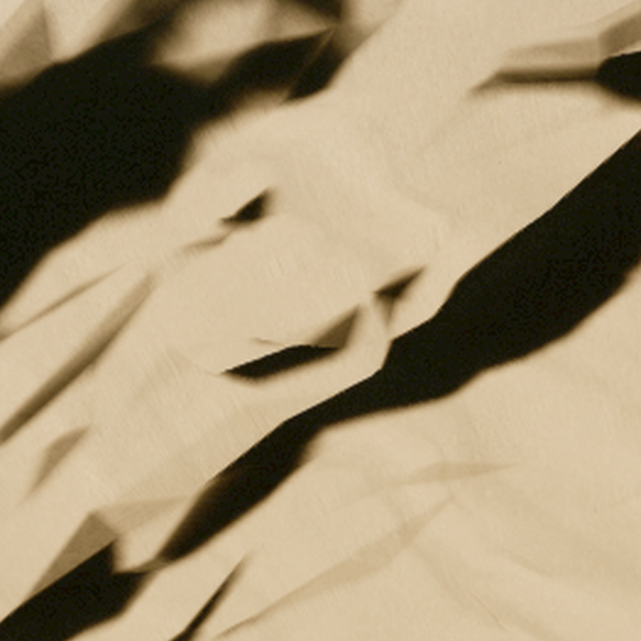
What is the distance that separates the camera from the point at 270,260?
22.4 feet

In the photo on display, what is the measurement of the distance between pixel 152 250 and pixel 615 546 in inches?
234

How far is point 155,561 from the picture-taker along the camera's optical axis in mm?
8688

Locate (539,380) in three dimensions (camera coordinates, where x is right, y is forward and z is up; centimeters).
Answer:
(238, 842, -64)

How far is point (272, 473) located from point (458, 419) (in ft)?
7.08

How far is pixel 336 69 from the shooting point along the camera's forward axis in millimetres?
6480

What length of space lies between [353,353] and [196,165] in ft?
7.31

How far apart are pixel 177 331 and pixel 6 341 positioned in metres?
1.53

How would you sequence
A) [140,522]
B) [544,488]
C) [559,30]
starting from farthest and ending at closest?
[544,488], [140,522], [559,30]

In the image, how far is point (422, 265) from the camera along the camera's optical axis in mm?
6611

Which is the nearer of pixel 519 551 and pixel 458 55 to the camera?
pixel 458 55

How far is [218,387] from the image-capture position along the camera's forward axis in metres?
7.68

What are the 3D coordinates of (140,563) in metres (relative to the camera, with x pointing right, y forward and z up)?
(-1.94, 8.60, -2.63)

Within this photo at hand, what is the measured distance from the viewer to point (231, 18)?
5793 millimetres

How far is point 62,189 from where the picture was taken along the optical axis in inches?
263

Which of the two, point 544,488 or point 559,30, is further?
point 544,488

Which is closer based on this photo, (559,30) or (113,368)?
(559,30)

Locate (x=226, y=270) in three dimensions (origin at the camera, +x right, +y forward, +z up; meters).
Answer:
(-0.84, 7.06, 0.46)

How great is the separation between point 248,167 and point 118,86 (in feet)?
3.94

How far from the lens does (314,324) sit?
6.89m

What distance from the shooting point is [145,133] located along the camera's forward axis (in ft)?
21.6

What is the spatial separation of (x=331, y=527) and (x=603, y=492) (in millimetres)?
3042

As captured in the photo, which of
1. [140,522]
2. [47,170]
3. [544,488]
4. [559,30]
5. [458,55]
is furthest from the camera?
[544,488]
